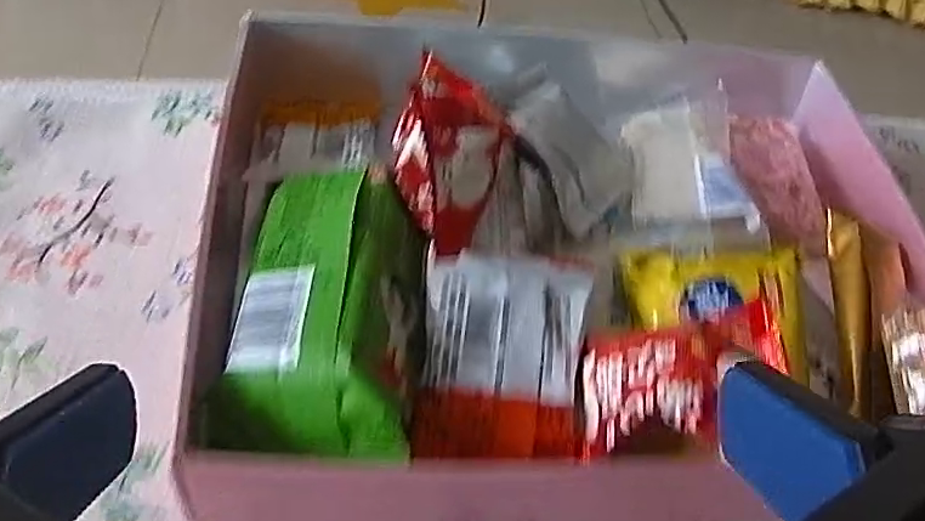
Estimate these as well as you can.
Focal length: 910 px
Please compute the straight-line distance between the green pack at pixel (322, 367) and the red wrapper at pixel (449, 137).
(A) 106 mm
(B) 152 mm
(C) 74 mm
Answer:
C
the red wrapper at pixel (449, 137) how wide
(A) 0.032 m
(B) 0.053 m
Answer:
A
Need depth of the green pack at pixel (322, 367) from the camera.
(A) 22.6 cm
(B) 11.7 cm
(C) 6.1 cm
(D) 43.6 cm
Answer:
A
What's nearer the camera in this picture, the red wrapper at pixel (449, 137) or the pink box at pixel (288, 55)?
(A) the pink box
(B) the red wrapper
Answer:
B
